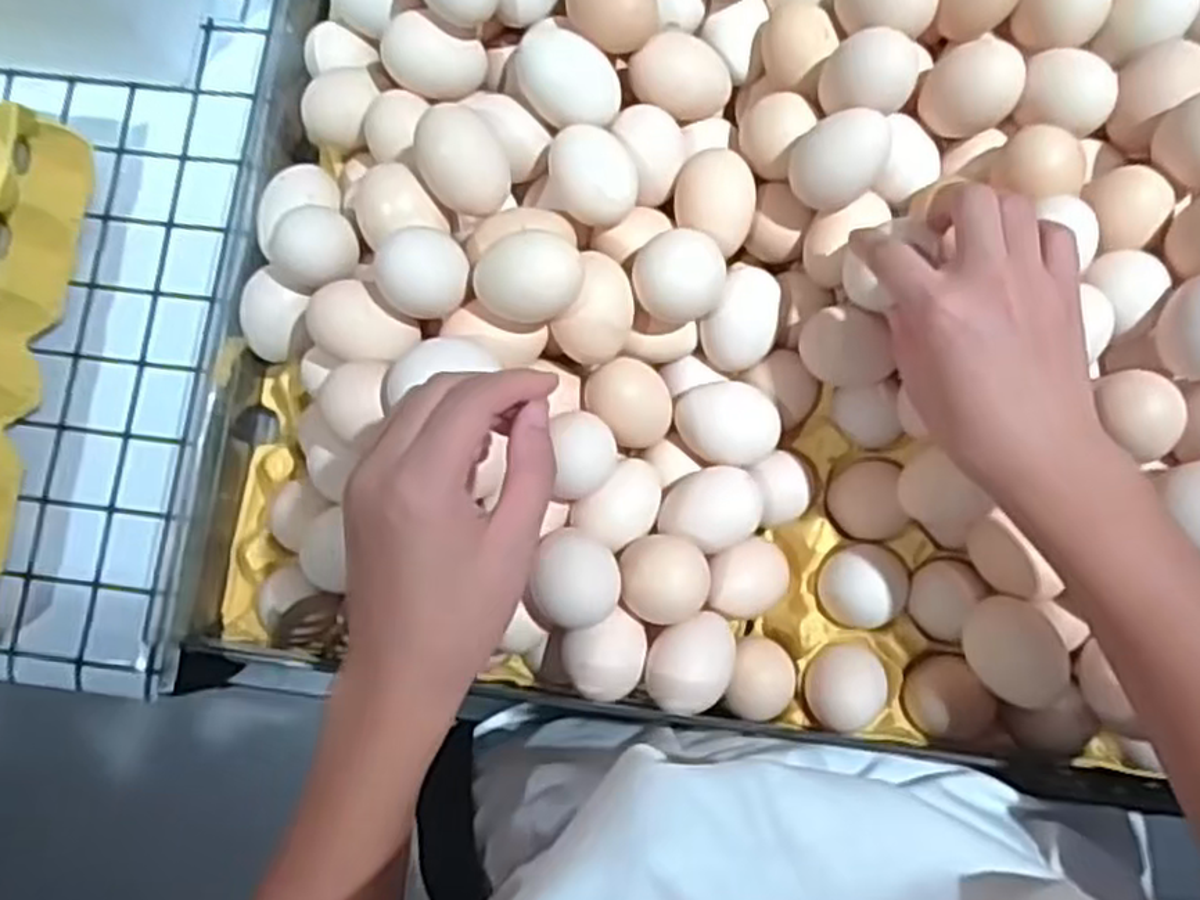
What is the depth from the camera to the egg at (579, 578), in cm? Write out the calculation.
Edges: (570, 528), (570, 630)
True size across the line of sight ≈ 4.9 cm
Size in the image = 630 - 528 = 102 px
Focal length ≈ 940 px
Distance = focal length × true size / size in the image = 940 × 4.9 / 102 = 45.2 cm
